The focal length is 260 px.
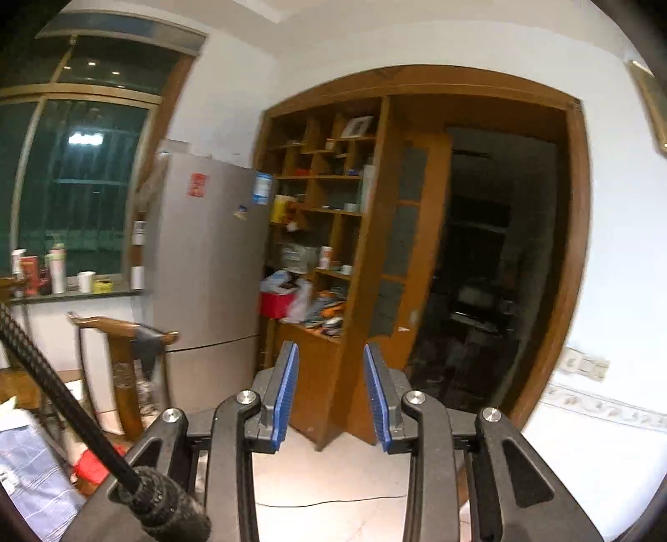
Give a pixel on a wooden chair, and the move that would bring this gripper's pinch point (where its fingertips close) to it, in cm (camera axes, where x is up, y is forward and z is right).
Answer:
(125, 366), offset (-24.8, 50.1, -69.2)

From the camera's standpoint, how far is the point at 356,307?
43.21 inches

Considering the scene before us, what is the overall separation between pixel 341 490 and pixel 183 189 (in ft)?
4.897

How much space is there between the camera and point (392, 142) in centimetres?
100.6

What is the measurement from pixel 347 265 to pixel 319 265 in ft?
0.487

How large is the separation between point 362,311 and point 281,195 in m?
0.806

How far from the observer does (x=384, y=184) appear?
3.387 feet

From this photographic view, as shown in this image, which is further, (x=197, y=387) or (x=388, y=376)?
(x=197, y=387)

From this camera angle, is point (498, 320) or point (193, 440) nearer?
point (193, 440)

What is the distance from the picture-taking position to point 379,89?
92.2 centimetres

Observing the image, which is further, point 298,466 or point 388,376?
point 298,466

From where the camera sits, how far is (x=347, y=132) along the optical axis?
118.5 centimetres

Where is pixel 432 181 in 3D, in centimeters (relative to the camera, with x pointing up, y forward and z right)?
(45.3, 102.6, 45.7)

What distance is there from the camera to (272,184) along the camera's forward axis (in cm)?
107.4

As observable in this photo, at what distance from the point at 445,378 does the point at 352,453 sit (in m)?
0.861

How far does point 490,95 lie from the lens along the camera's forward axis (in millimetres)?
637

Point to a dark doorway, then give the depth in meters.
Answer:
(480,271), 1.563 meters

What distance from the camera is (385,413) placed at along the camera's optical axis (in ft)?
0.235

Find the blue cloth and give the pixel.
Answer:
(29, 480)

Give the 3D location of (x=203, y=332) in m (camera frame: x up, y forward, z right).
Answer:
(-0.218, 1.007, -0.549)

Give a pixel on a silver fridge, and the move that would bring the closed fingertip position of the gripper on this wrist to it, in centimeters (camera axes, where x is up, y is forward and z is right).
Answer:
[204,259], offset (13.0, 80.3, -50.1)
